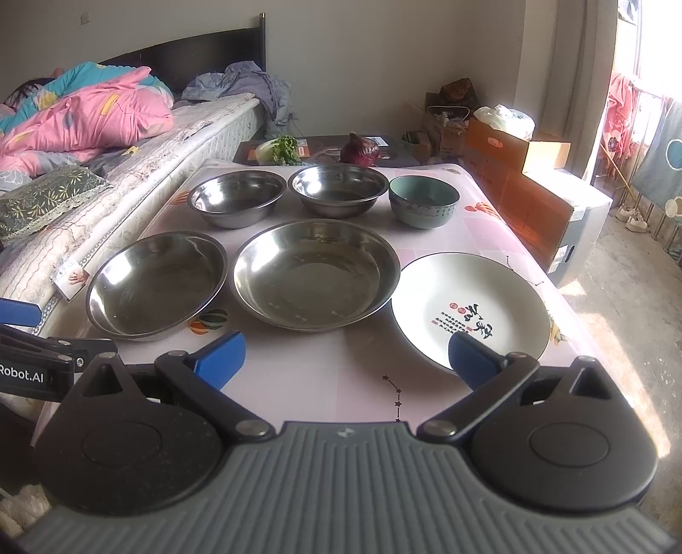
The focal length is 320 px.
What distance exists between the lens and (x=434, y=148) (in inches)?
70.16

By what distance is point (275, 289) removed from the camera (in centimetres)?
37.9

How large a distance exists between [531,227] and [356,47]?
4.865 feet

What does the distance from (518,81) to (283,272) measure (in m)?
1.560

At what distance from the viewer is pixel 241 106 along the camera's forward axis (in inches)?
49.73

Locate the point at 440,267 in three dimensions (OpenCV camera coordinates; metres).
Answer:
(0.117, 0.007, 0.383)

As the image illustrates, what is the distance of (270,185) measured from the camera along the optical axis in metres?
0.531

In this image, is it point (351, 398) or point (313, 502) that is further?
point (351, 398)

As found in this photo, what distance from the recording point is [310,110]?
74.34 inches

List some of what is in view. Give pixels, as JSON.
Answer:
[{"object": "green ceramic bowl", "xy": [423, 200]}]

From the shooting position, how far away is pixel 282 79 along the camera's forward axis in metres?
1.615

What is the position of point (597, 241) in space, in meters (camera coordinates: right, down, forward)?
(1.455, -0.112, 1.417)

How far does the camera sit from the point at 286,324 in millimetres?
295

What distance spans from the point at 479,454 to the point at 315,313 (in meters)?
0.310

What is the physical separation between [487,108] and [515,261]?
2.917 feet

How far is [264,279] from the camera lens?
1.271 ft

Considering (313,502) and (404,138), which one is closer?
(313,502)

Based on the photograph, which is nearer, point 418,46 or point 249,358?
point 249,358
